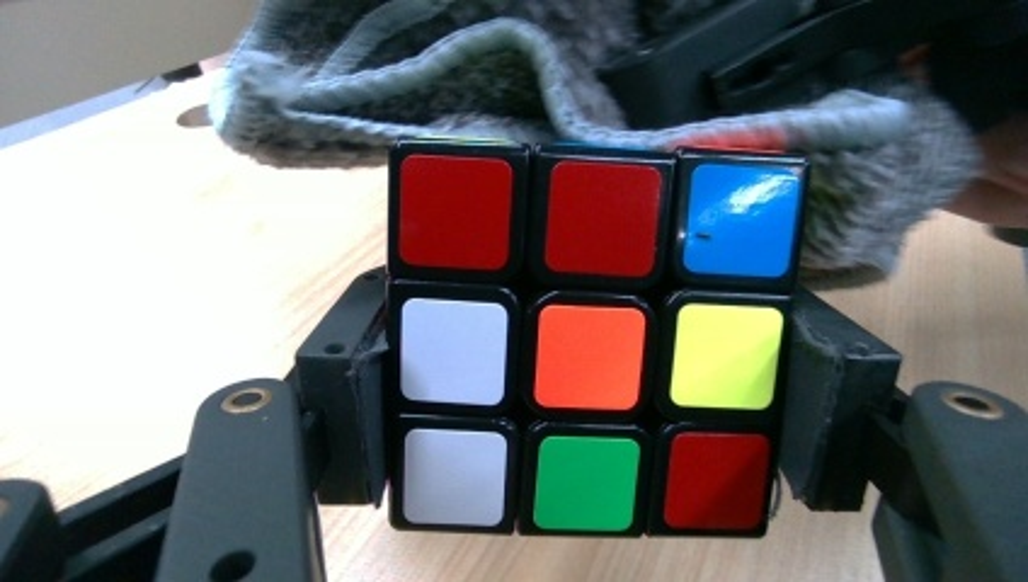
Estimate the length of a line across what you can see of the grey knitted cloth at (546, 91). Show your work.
Actual span ≈ 14.9 cm
Endpoints: (247, 32), (972, 176)
Apparent span = √((972 − 247)² + (176 − 32)²) = 739 px
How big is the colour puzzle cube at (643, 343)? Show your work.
Actual span ≈ 6.2 cm
Endpoints: (389, 333), (786, 349)
Apparent span = √((786 − 389)² + (349 − 333)²) = 397 px
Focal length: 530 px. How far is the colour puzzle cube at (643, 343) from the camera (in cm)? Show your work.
Distance from the camera = focal length × actual span / apparent span = 530 × 6.2 / 397 = 8.3 cm
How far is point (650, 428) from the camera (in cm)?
8.5
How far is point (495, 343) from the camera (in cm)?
8.2
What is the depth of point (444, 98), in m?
0.10
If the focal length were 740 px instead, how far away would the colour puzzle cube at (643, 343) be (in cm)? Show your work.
Distance from the camera = focal length × actual span / apparent span = 740 × 6.2 / 397 = 11.6 cm
